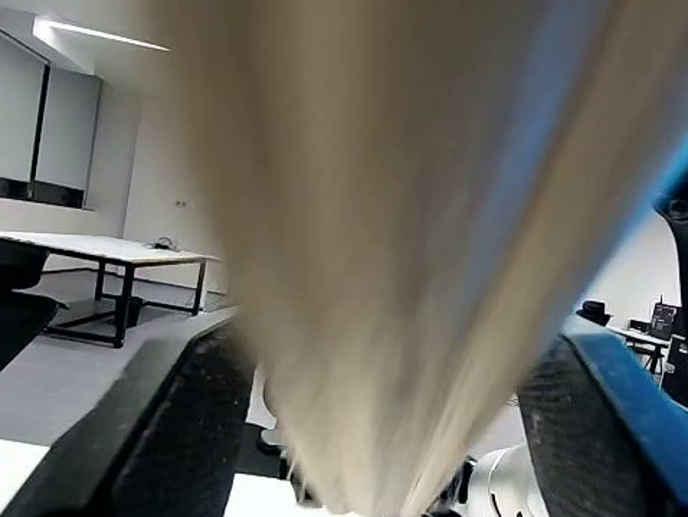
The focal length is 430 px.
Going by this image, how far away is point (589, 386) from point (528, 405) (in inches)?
1.01

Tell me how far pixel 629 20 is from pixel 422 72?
0.020 metres

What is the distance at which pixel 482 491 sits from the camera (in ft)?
1.181

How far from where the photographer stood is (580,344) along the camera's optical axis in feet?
0.222

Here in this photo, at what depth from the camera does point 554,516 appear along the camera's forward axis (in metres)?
0.075

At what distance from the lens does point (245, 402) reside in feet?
0.297

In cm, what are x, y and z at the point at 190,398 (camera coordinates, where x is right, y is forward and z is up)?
(-2.4, 6.7, -2.2)

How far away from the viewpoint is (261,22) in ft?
0.141

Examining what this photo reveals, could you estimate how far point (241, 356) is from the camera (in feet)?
0.272

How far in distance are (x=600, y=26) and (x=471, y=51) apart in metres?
0.013

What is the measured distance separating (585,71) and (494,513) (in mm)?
401

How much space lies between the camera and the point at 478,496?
362 millimetres

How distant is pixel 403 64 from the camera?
0.043 metres

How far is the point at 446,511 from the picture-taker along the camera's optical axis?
15.01 inches

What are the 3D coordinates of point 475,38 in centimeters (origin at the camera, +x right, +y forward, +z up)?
(1.2, 4.1, 2.0)

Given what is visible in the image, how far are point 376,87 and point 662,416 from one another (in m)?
0.055

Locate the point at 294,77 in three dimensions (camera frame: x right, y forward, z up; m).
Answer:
(-0.005, 0.044, 0.018)
